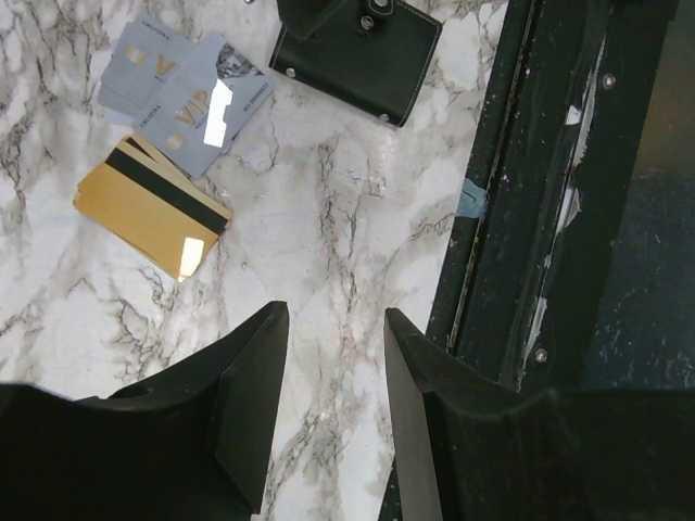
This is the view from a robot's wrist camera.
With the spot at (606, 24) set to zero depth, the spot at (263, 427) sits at -9.7 in.
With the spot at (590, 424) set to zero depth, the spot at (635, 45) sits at 12.9 in.
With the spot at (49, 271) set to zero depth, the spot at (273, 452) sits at 1.7 in.
